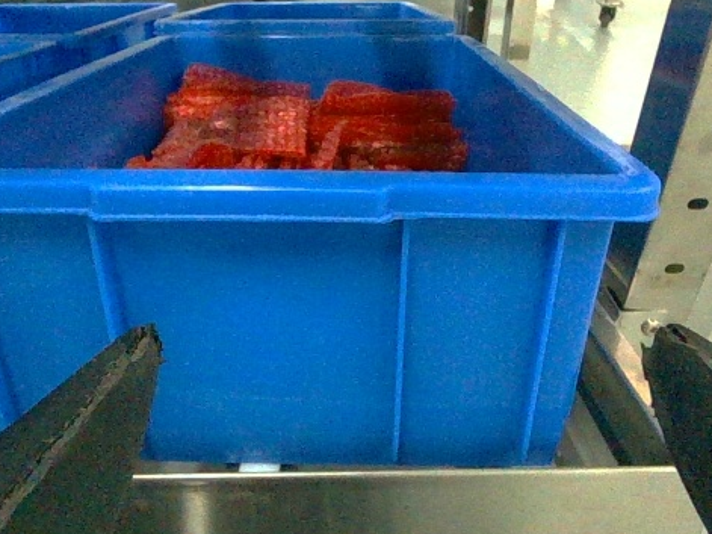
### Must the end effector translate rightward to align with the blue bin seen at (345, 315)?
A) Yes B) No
B

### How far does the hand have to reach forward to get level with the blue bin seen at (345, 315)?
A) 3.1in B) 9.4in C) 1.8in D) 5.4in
D

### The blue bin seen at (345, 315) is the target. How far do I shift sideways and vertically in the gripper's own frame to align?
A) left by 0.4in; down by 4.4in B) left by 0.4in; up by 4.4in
A

